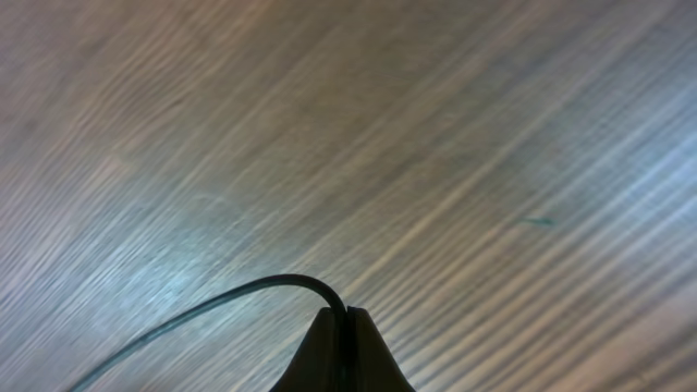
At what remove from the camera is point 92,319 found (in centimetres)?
19.2

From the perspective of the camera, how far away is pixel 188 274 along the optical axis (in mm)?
183

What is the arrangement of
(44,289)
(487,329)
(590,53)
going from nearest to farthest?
(590,53) < (487,329) < (44,289)

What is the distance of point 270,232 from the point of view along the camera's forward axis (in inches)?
6.89

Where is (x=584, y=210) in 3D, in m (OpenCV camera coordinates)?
(0.109, 0.007, 0.160)

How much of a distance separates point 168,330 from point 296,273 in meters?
0.08

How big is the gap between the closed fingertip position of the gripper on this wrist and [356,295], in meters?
0.08

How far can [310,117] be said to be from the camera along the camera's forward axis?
0.17 meters

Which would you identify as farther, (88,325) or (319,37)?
(88,325)

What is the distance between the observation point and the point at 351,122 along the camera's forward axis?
0.537 feet

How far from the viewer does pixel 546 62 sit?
0.15 meters

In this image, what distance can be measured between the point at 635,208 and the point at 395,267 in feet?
0.36

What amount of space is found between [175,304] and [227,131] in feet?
0.31

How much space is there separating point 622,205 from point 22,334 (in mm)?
318

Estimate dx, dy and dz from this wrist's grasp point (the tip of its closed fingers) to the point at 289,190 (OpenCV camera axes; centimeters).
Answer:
(-2.7, -3.7, 7.6)

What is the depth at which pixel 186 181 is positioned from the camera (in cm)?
17.5

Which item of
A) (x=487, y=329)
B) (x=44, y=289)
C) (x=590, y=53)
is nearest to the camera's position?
(x=590, y=53)

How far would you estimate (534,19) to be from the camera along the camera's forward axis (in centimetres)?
15.0

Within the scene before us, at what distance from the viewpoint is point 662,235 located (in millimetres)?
158

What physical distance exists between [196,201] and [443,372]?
151 mm

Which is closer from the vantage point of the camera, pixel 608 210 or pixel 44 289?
pixel 608 210

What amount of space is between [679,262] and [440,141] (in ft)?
0.40

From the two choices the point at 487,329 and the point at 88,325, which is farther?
the point at 88,325

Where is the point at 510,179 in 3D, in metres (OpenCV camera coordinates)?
(0.075, -0.007, 0.161)

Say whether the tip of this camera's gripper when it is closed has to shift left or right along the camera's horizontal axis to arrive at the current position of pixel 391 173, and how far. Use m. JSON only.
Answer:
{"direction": "right", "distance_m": 0.022}

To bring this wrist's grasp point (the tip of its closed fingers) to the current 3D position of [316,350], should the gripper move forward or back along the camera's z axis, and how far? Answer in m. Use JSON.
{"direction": "back", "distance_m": 0.027}

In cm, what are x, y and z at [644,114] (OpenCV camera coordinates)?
(13.0, -3.5, 15.2)
